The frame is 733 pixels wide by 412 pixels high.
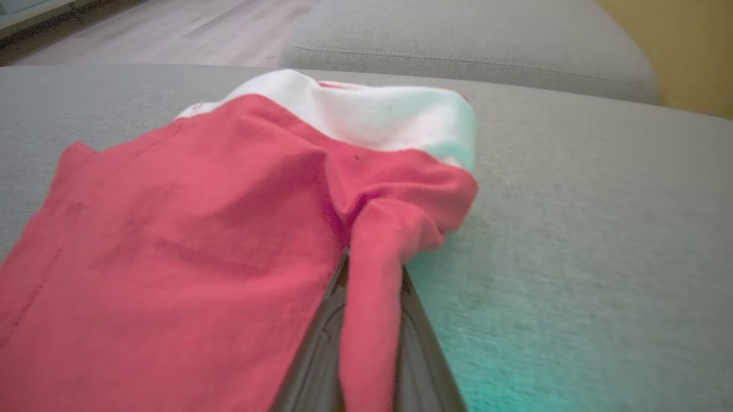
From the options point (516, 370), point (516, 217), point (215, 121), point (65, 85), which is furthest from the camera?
point (65, 85)

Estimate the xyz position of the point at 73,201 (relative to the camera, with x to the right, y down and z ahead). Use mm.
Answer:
(-121, -12, 112)

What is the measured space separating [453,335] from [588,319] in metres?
0.05

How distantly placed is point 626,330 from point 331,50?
458mm

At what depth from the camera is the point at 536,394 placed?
0.09m

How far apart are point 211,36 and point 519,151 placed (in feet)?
5.57

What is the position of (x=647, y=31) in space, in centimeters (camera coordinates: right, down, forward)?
(44.8, -31.6, 42.1)

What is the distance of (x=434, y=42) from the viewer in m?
0.39

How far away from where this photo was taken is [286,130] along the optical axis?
0.11 metres

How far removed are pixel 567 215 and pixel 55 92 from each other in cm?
39.7

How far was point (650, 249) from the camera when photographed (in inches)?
4.88

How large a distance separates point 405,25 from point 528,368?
0.47 metres

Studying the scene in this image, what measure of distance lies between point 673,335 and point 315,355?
0.13 meters

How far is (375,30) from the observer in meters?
0.41

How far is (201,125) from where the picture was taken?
0.12m

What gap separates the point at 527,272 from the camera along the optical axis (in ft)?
0.38

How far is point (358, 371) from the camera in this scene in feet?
0.19

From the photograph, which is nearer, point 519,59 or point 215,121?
point 215,121

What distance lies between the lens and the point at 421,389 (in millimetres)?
54

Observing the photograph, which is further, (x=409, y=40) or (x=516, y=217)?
(x=409, y=40)

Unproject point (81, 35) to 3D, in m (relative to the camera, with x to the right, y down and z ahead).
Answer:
(-1.571, -1.071, 1.449)

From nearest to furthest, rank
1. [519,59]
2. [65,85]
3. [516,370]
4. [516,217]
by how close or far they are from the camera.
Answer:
[516,370]
[516,217]
[65,85]
[519,59]
